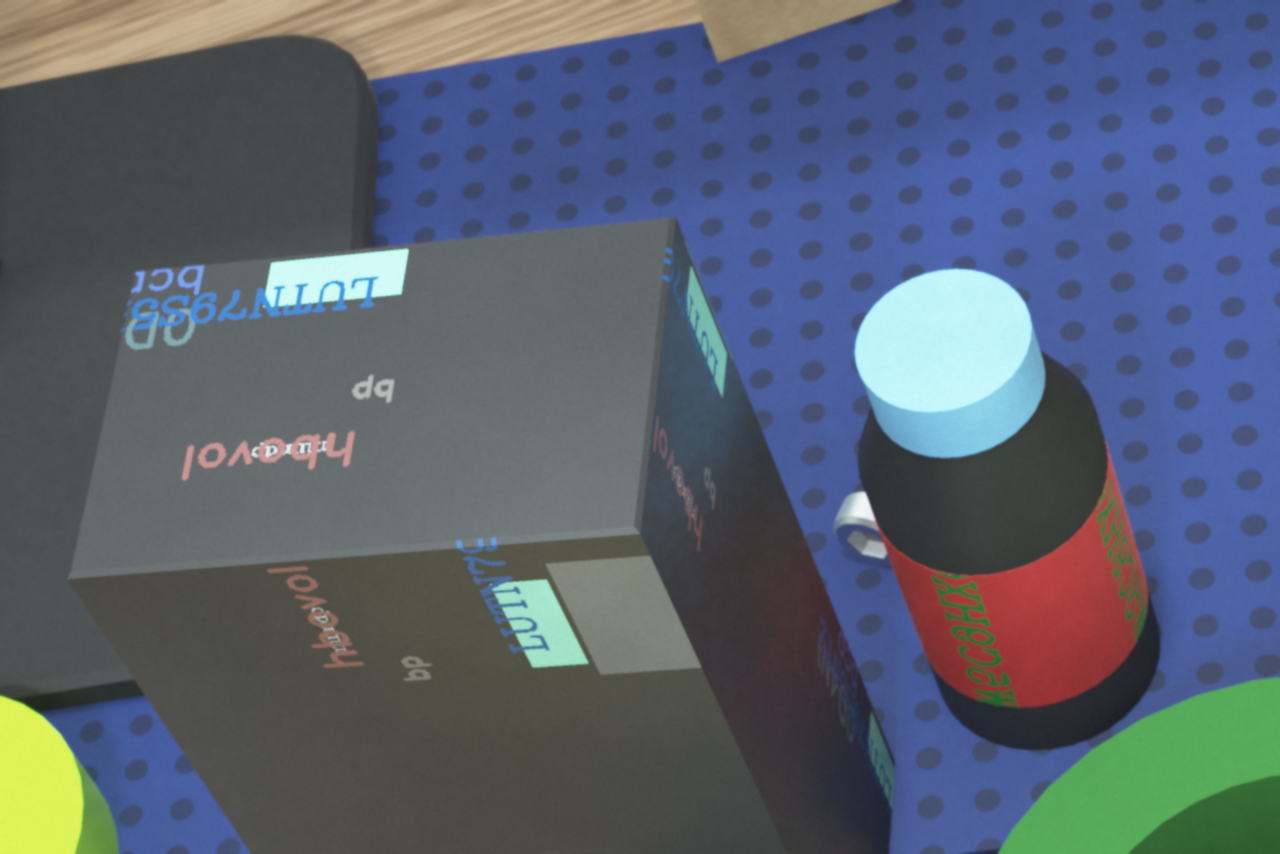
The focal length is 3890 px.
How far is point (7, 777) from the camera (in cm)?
75.0
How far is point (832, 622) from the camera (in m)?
0.68
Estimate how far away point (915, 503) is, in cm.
66.3
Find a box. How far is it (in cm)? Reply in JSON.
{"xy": [472, 558], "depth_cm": 57.3}
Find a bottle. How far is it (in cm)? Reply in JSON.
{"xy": [1001, 516], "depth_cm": 66.0}
